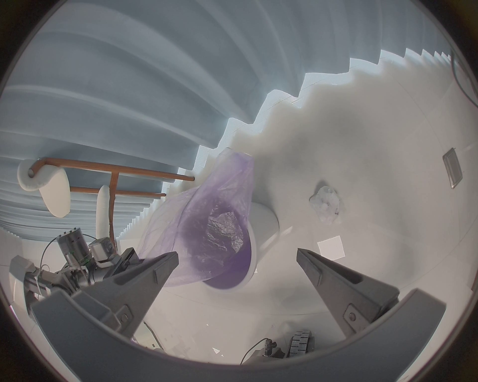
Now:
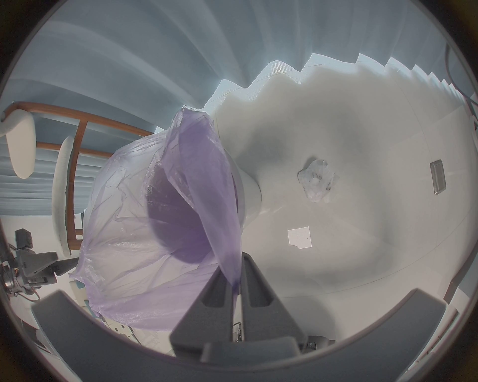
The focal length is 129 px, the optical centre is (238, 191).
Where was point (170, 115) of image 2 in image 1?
[190, 157]
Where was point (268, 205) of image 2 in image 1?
[285, 230]
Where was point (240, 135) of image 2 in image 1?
[253, 168]
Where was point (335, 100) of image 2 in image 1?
[336, 117]
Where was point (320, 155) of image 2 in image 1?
[328, 177]
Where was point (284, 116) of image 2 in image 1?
[290, 145]
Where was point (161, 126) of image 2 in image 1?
[183, 166]
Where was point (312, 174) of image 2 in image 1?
[321, 200]
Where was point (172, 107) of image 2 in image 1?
[190, 150]
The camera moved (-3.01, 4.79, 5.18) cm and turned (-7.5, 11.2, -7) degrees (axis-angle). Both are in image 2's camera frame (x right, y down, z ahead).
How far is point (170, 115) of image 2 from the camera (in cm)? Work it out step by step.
In image 1: (190, 157)
Lens distortion: too large to triangulate
Estimated depth ≈ 47.8 cm
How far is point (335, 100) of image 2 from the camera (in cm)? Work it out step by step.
In image 1: (336, 117)
Lens distortion: too large to triangulate
Estimated depth ≈ 30.8 cm
